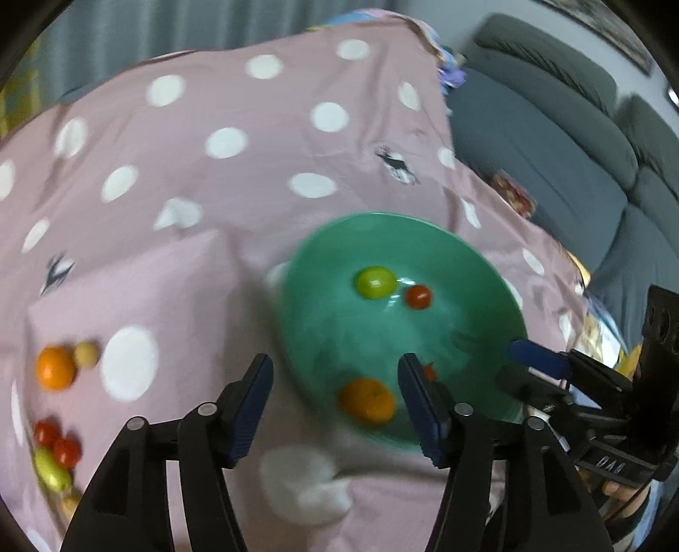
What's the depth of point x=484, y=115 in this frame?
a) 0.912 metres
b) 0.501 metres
b

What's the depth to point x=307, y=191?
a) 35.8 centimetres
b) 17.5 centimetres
a

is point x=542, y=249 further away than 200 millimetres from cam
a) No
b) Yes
b

